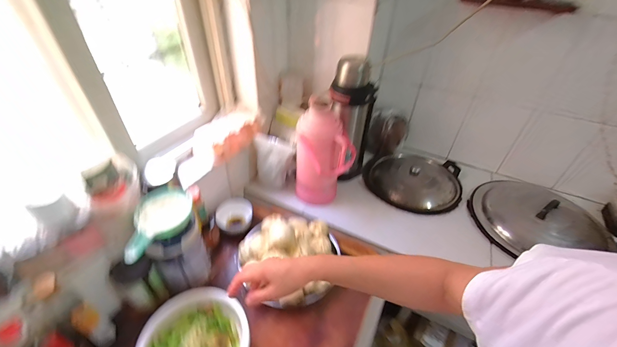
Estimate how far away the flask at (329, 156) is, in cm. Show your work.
Opposite edges: (322, 96), (323, 204)
Physical size ≈ 35.2 cm
Apparent size = √((323 − 322)² + (204 − 96)²) = 108 px
Focal length ≈ 270 px
Depth = focal length × physical size / apparent size = 270 × 35.2 / 108 = 88.0 cm
